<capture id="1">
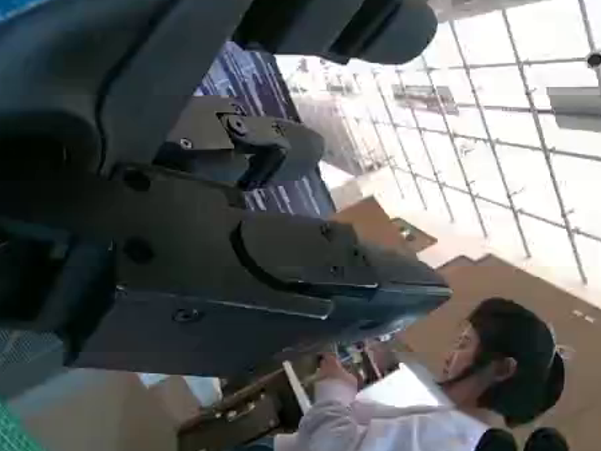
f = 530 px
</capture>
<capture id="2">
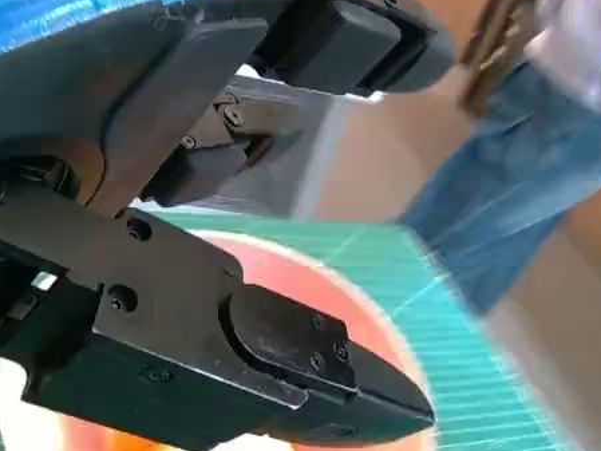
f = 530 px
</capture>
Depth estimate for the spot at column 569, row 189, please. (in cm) 94.1 centimetres.
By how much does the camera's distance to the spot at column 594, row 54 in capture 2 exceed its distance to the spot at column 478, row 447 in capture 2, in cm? 39.6 centimetres.
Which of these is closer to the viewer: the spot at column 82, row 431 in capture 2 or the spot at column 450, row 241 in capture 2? The spot at column 82, row 431 in capture 2.
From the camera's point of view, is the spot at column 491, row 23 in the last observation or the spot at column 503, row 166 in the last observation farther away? The spot at column 491, row 23 in the last observation.
